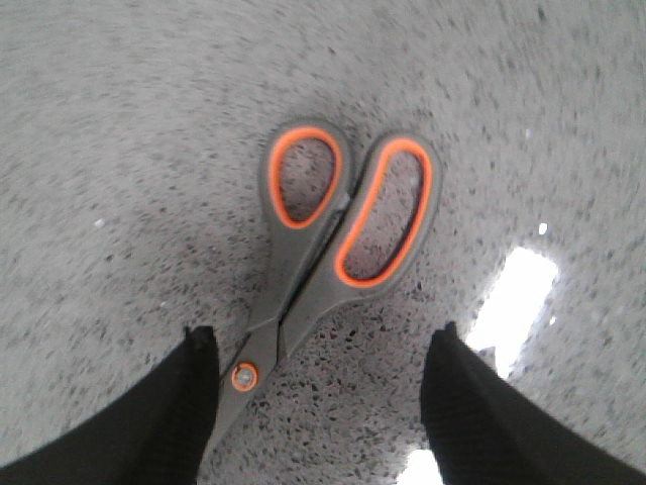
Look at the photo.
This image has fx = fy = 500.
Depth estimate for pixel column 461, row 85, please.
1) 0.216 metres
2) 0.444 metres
1
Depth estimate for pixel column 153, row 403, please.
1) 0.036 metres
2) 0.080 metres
2
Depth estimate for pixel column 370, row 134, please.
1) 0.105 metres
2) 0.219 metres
2
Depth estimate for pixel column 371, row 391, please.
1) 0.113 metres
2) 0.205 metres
2
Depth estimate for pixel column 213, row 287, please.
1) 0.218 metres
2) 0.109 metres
1
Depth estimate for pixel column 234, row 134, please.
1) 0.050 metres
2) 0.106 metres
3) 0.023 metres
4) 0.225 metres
4
